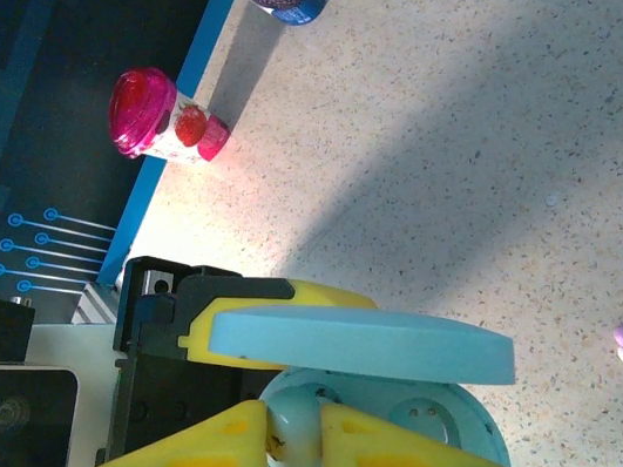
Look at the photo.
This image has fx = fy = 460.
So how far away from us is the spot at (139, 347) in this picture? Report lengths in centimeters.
15.4

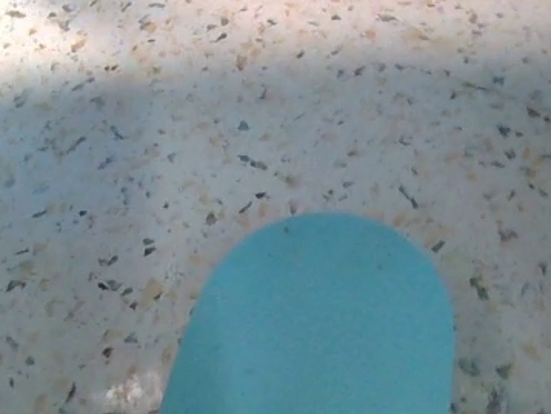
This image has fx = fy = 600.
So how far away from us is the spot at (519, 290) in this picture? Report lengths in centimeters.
10.9

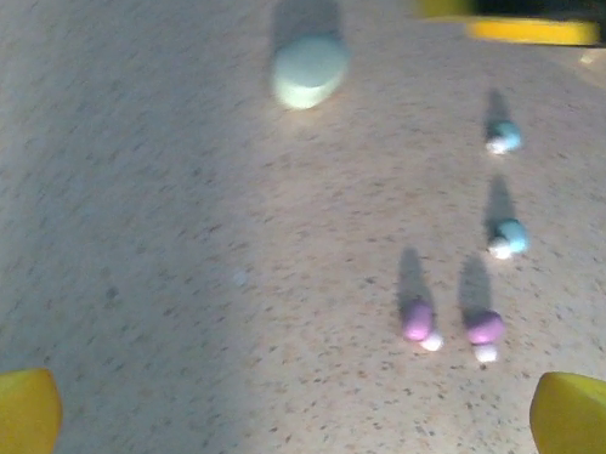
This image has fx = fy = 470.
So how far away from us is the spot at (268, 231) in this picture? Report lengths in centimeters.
26.8

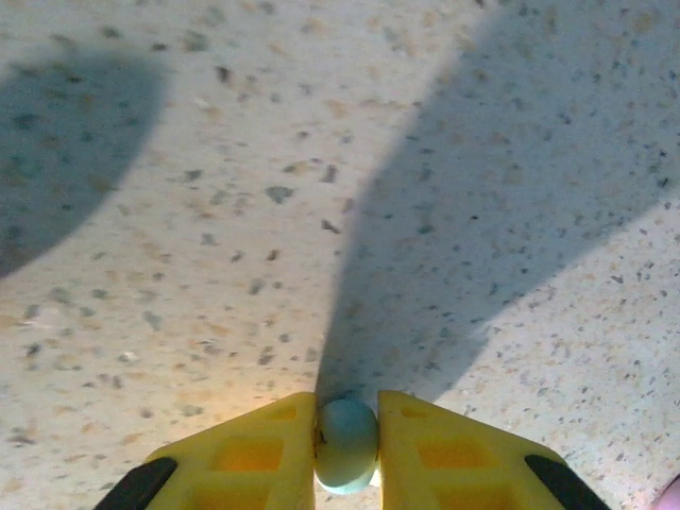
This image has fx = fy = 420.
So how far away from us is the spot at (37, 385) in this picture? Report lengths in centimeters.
7.3

